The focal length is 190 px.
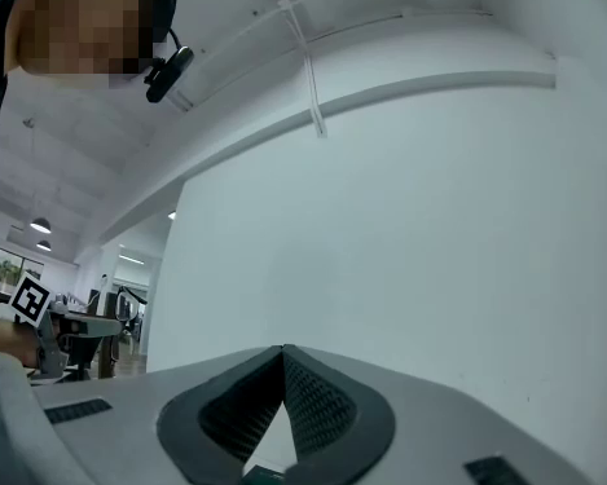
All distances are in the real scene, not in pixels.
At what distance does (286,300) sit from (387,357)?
33.7cm

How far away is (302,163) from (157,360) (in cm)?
123.4

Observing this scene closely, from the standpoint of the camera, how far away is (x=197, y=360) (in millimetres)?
670

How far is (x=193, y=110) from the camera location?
1.755 m

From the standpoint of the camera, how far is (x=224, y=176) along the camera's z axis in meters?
1.012

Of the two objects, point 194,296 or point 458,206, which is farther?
point 194,296

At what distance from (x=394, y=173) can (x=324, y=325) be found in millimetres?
526

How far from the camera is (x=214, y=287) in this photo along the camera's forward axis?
0.762 meters

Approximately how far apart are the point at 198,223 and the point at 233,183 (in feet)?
0.962

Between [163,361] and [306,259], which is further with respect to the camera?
[163,361]

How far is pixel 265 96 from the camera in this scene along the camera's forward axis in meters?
1.141

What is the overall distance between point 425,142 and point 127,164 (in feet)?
13.604

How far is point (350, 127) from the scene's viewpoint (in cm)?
75.7

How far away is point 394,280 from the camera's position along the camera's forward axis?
1.649ft

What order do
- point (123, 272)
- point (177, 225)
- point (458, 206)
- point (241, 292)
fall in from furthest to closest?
point (123, 272)
point (177, 225)
point (241, 292)
point (458, 206)

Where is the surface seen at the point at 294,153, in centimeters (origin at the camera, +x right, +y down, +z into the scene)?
(-3.6, -40.0, 83.5)

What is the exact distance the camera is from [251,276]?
0.702 m

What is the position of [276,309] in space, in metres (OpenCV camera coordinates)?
(-0.087, 0.221, 0.613)

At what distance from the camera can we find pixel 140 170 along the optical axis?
1.945 metres

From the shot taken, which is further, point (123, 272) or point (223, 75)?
point (123, 272)

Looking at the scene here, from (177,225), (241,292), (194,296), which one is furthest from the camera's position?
(177,225)

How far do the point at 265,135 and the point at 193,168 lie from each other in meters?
0.573

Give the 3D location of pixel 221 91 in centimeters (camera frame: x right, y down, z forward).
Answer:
(-77.2, -152.2, 157.0)
